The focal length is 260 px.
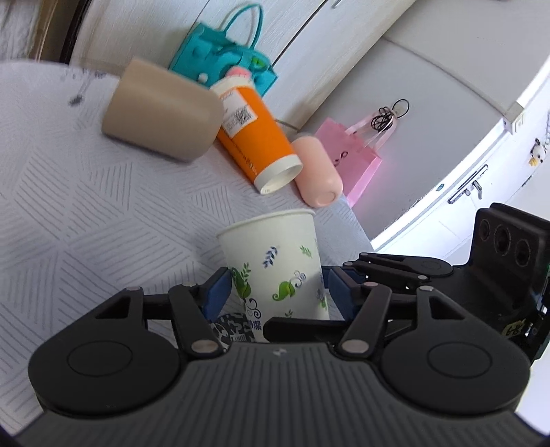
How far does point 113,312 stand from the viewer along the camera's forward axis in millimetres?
77

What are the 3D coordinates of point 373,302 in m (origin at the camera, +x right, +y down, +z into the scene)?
(0.035, 0.034, 0.086)

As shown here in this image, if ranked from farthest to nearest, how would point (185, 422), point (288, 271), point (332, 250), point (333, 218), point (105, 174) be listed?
1. point (333, 218)
2. point (332, 250)
3. point (105, 174)
4. point (288, 271)
5. point (185, 422)

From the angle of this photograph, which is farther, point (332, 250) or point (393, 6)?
point (393, 6)

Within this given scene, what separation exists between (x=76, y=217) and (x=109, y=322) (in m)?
0.12

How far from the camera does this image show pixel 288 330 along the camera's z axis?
0.418 ft

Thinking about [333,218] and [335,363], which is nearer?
[335,363]

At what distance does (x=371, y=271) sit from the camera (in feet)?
0.61

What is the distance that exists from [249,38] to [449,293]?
88.9 centimetres

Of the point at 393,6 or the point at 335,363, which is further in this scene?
the point at 393,6

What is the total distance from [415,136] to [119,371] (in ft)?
3.14

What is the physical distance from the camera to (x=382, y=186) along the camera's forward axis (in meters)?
0.86

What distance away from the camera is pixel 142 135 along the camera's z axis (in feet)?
0.64

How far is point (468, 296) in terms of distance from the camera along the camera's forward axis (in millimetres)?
136

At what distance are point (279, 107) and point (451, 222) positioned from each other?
35.47 inches

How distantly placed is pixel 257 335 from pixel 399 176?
828 mm

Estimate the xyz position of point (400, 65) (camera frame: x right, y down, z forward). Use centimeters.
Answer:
(51.0, -60.7, 85.6)

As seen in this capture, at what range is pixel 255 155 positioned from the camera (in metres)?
0.27

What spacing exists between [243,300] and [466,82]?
3.230 feet

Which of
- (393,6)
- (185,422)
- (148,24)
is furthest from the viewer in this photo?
(393,6)

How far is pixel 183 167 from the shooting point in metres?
0.24

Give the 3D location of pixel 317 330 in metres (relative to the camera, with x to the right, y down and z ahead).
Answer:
(0.020, 0.062, 0.122)

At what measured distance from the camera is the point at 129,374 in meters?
0.04
